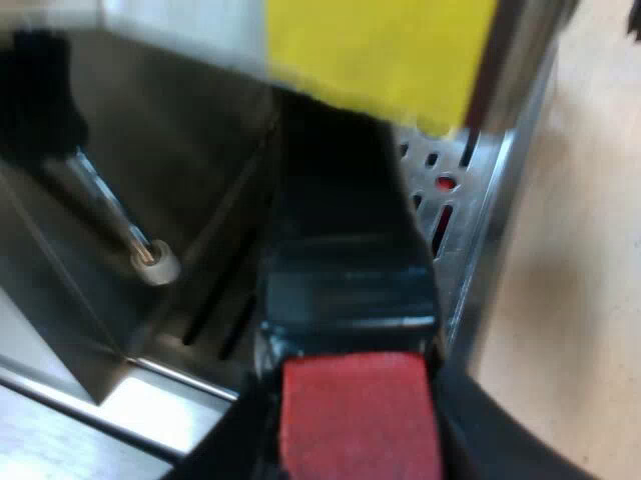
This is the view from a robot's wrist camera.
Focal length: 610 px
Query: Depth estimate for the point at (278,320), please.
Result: 8.4 cm.
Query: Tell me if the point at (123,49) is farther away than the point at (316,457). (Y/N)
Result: Y.
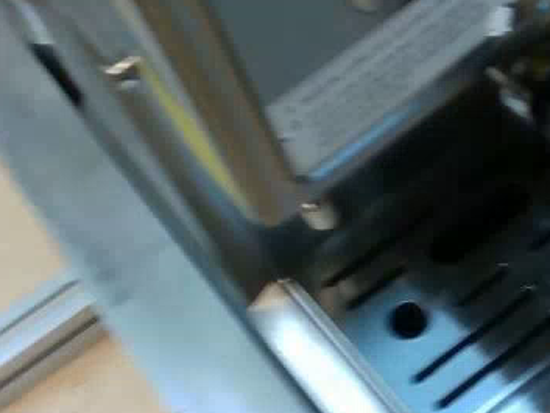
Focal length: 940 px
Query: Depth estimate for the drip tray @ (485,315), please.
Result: 38.7 cm.
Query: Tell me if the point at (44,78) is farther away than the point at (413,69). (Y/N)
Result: Y.
